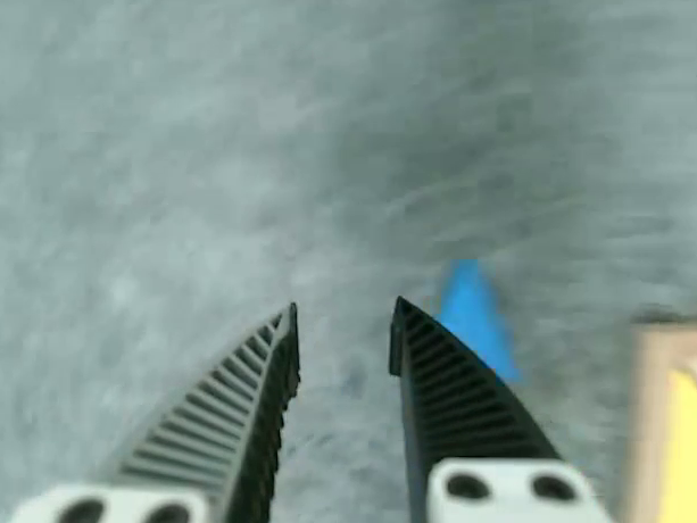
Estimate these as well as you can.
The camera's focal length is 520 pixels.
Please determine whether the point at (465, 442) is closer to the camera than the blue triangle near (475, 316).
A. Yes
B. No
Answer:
A
